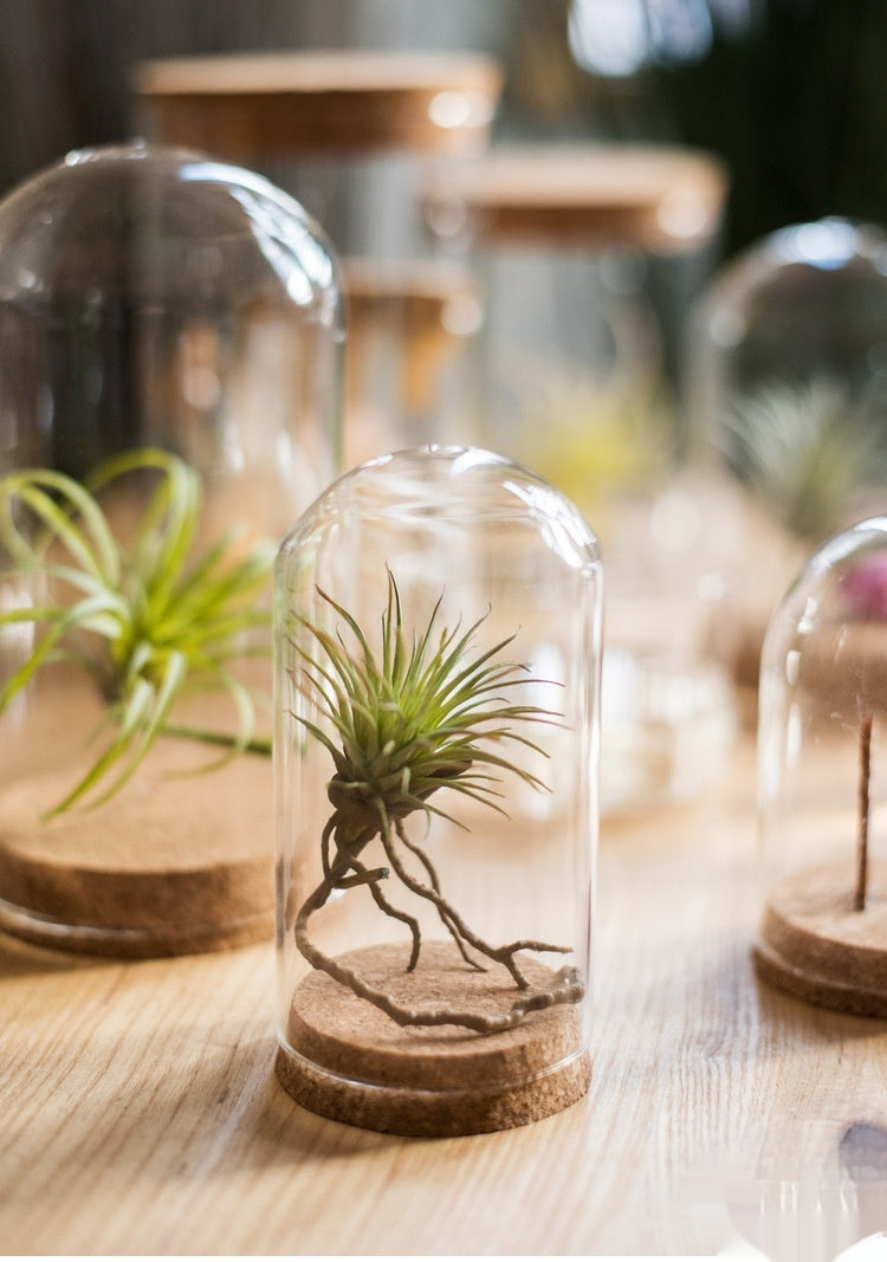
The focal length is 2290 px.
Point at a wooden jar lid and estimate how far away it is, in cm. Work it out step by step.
Location: (318, 101)
Edges: (142, 104), (497, 98)
Span in pixels = √((497 − 142)² + (104 − 98)²) = 355 px
Real span ≈ 11.9 cm
Distance from the camera = focal length × real span ÷ span in pixels = 2290 × 11.9 ÷ 355 = 76.8 cm
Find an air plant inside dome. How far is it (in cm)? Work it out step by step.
Location: (403, 780)
Edges: (389, 571), (453, 1022)
Span in pixels = √((453 − 389)² + (1022 − 571)²) = 456 px
Real span ≈ 9.9 cm
Distance from the camera = focal length × real span ÷ span in pixels = 2290 × 9.9 ÷ 456 = 49.7 cm
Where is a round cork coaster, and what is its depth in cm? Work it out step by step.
Location: (431, 1057)
Edges: (282, 1046), (589, 1060)
Span in pixels = √((589 − 282)² + (1060 − 1046)²) = 307 px
Real span ≈ 6.7 cm
Distance from the camera = focal length × real span ÷ span in pixels = 2290 × 6.7 ÷ 307 = 50.0 cm
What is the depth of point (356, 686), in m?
0.500
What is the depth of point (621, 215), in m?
0.996
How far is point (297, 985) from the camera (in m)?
0.516
